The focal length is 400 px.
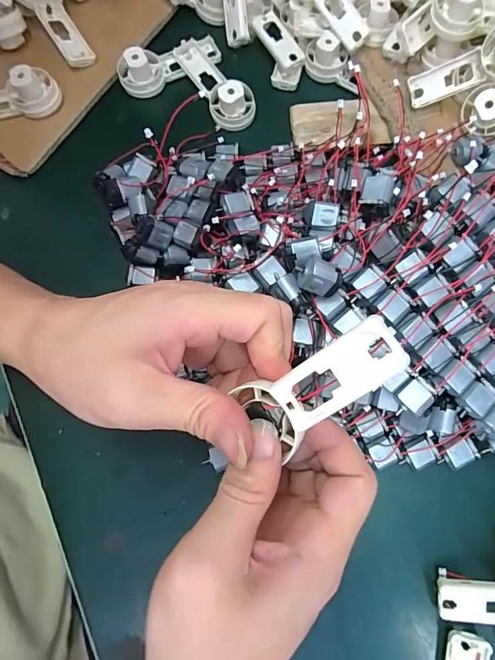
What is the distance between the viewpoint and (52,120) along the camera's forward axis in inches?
14.87

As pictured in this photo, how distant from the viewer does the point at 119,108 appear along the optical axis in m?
0.39

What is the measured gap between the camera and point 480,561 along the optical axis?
24.8cm

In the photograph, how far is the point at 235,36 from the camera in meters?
0.37

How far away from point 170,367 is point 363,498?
0.334 ft

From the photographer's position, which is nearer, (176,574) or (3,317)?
(176,574)

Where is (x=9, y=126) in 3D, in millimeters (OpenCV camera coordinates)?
(-203, -178, 380)

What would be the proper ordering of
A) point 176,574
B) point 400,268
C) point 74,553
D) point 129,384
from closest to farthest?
point 176,574 → point 129,384 → point 400,268 → point 74,553

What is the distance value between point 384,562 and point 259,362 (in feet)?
0.63

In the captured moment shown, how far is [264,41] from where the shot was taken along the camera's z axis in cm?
36.9

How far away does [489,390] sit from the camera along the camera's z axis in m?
0.23

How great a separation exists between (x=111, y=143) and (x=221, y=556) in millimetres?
364

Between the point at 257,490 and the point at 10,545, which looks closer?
the point at 257,490

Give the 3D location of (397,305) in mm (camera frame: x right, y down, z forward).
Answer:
(93, -15, 235)

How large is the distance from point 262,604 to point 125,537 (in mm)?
174

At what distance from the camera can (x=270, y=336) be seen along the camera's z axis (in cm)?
17.8

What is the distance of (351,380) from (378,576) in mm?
192

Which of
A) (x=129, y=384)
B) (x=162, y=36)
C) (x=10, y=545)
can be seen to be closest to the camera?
(x=129, y=384)

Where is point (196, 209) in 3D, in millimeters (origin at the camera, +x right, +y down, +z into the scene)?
(-35, -90, 306)

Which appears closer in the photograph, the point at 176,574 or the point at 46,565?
the point at 176,574

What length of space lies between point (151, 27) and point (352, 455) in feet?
1.41

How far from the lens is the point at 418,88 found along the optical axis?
0.32 metres

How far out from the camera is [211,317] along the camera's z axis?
17.4 cm
